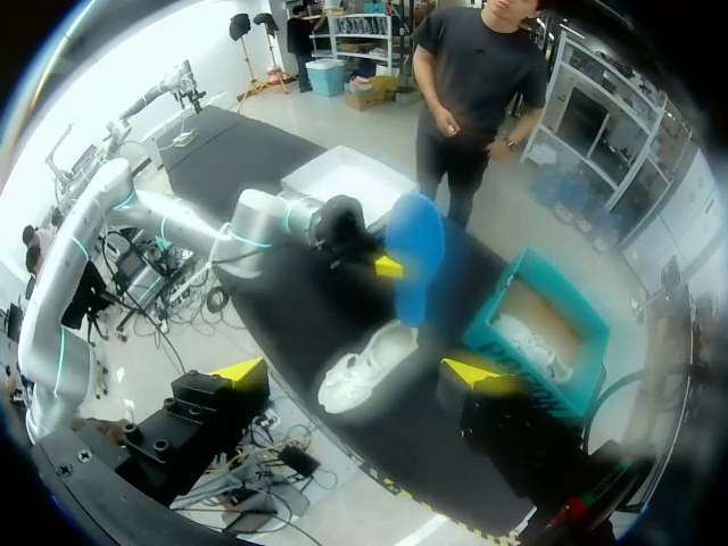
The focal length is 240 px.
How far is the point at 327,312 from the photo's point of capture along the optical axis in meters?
0.643

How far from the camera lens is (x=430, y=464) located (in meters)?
0.438

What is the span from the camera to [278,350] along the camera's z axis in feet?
1.965

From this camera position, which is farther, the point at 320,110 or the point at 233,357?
the point at 320,110

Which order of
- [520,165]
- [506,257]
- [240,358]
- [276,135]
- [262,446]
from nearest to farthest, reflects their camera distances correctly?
[262,446] → [276,135] → [240,358] → [506,257] → [520,165]

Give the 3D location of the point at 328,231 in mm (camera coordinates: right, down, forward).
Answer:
(-48, -75, 405)

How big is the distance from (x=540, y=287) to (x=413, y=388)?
491mm

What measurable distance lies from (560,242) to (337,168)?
2080 mm

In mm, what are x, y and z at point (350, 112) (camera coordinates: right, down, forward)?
(-74, -2204, 2698)

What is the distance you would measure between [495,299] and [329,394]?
17.38 inches

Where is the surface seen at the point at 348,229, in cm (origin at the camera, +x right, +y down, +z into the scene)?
(-1.3, -7.7, 39.2)

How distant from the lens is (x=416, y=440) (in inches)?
18.62

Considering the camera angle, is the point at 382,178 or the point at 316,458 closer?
the point at 382,178

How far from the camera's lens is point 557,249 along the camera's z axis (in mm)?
1560

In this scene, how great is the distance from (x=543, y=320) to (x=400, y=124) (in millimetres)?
2739

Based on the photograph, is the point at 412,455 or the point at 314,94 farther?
the point at 314,94

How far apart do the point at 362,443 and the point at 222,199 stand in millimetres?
1040

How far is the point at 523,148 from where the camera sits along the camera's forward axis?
219.5 centimetres

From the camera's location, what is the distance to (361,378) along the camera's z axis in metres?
0.460

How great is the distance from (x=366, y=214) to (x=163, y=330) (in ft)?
5.960

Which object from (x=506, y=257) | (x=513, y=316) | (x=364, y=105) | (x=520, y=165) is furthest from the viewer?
(x=364, y=105)

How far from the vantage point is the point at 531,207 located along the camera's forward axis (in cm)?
177.3

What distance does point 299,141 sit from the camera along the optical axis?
1.048m
